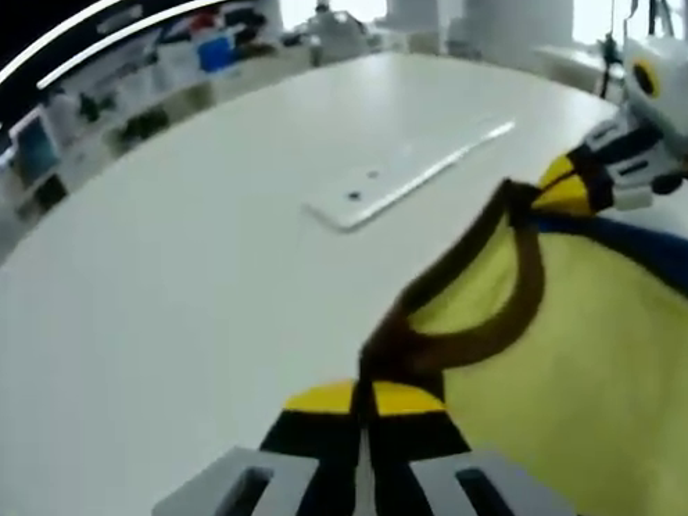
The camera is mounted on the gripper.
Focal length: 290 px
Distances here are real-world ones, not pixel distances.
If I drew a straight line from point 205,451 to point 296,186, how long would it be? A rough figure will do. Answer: 22 cm
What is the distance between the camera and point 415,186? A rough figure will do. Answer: 23 cm
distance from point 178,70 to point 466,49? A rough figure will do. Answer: 298 cm
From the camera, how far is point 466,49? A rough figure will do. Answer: 256 cm
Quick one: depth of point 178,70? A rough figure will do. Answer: 145 cm
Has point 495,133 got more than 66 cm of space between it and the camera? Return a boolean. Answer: False
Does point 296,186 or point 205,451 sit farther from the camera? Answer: Point 296,186
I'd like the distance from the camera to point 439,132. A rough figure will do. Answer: 30 cm
